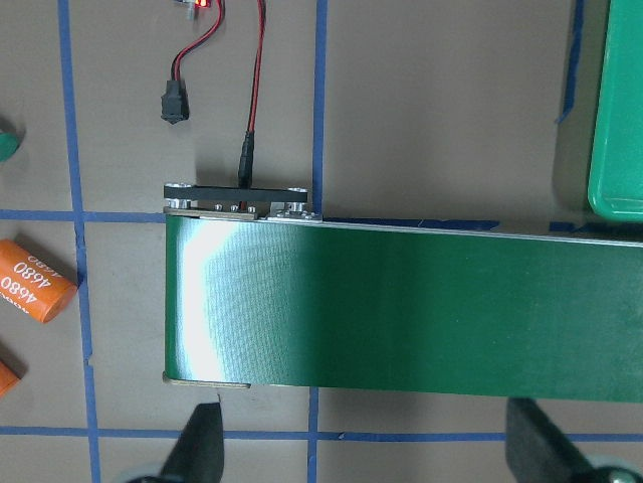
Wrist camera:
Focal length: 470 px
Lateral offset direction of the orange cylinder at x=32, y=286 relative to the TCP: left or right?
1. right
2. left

2.

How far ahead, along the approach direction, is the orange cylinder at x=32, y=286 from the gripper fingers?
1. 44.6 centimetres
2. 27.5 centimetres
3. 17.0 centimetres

2.

